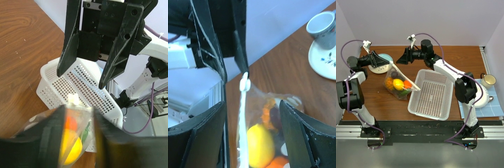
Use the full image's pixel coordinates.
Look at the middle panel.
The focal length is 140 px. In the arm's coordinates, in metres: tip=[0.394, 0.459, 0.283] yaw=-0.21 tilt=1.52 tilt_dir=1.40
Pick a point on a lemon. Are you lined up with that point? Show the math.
Lemon: pixel (259, 145)
Spot straight below the gripper: (321, 146)
Offset right in the image: about -0.074 m
Offset up in the image: about -0.013 m
Image right, in the arm's axes = (cos(yaw), sin(yaw)) = (cos(-0.21), sin(-0.21)) = (0.978, -0.208)
Image up, in the arm's axes = (-sin(yaw), cos(yaw)) = (0.208, 0.978)
Move = offset right * image right + offset up * image up = -0.074 * (0.978, -0.208) + (-0.013) * (0.208, 0.978) = (-0.075, 0.003) m
Goal = tip + move = (0.394, 0.459) + (-0.075, 0.003) = (0.319, 0.462) m
Length of the move = sqrt((-0.075)^2 + 0.003^2) = 0.075 m
Lined up (within 0.02 m)? 0.075 >= 0.02, so no
